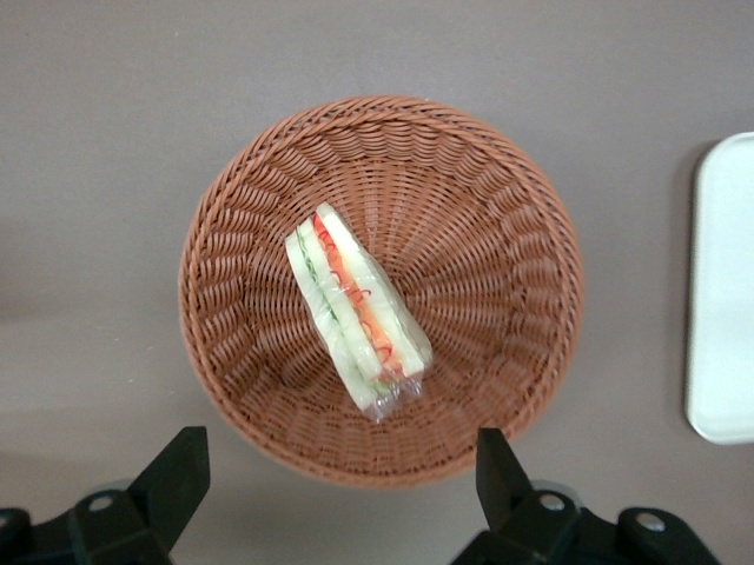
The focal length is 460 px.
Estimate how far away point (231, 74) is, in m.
0.346
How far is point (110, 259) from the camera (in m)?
0.374
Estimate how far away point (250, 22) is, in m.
0.339
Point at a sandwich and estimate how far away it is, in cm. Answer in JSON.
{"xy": [354, 308], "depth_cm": 28.9}
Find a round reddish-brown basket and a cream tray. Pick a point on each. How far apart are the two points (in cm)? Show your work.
Round reddish-brown basket: at (495, 212), depth: about 35.6 cm
Cream tray: at (725, 306), depth: about 38.8 cm
Difference across the image: about 21.9 cm
Depth difference = 38.8 - 35.6 = 3.2 cm
Total distance = sqrt(difference across the image^2 + depth difference^2) = sqrt(21.9^2 + 3.2^2) = 22.1 cm
